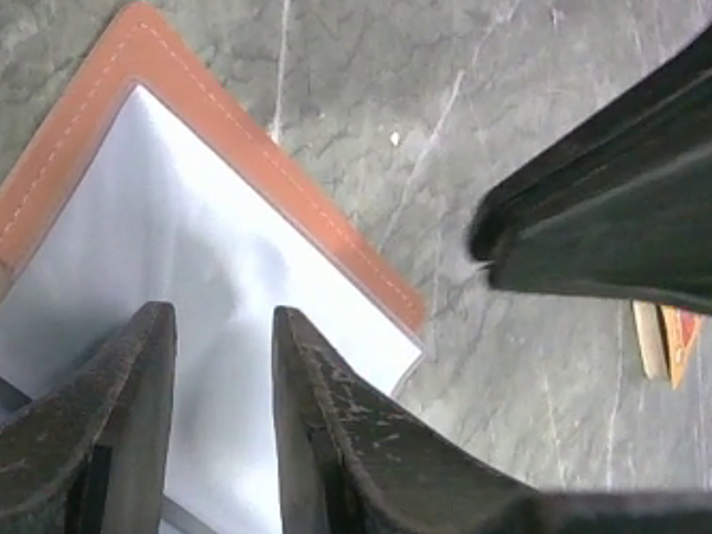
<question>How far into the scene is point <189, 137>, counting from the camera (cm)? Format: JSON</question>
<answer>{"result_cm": 16.5}</answer>
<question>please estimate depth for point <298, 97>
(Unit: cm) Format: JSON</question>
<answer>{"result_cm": 19.4}</answer>
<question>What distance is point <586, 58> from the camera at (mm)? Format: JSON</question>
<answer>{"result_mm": 351}</answer>
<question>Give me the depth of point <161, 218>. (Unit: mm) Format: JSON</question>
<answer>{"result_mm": 158}</answer>
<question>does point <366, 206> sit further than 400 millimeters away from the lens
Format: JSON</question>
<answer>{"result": false}</answer>
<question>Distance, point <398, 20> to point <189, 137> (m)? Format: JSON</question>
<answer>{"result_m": 0.091}</answer>
